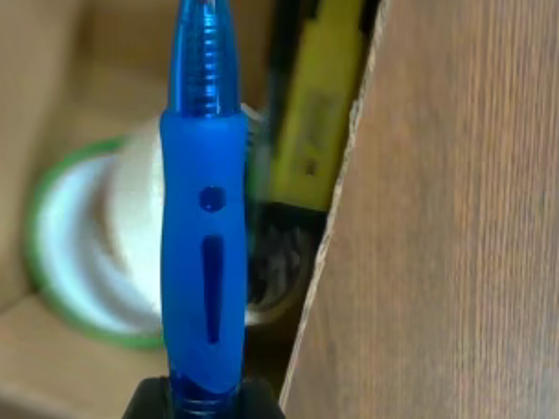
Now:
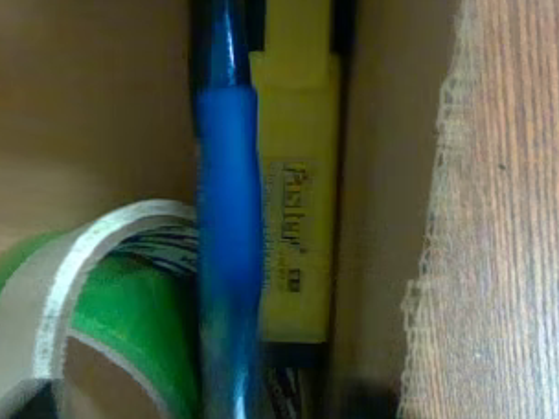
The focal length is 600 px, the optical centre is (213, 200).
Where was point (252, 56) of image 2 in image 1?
[307, 21]
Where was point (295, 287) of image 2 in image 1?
[310, 171]
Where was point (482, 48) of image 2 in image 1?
[459, 48]
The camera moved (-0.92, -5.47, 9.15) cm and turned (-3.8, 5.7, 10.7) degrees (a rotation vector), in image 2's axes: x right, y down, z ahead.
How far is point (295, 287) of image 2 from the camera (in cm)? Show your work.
In image 1: (310, 171)
Lens distortion: small
Without the rotation = (310, 171) rotated by (3.8, -5.7, -10.7) degrees = (240, 120)
Parallax in y = 120 − 287 = -167 px
Pixels from centre = 120 − 200 = -80 px
Depth = (focal length × move down − pixels from centre × move ahead) / parallax = (600 × (-5.47) − (-80) × 9.15) / (-167) = (-3282 − (-732)) / (-167) = -2550 / (-167) = 15.3 cm
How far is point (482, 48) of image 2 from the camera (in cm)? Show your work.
In image 1: (459, 48)
Lens distortion: small
Without the rotation = (459, 48) rotated by (3.8, -5.7, -10.7) degrees = (361, -27)
Parallax in x = 361 − 482 = -121 px
Pixels from centre = 361 − 213 = 148 px
Depth = (focal length × move right − pixels from centre × move ahead) / parallax = (600 × (-0.92) − 148 × 9.15) / (-121) = (-552 − 1354.2) / (-121) = -1906.2 / (-121) = 15.8 cm
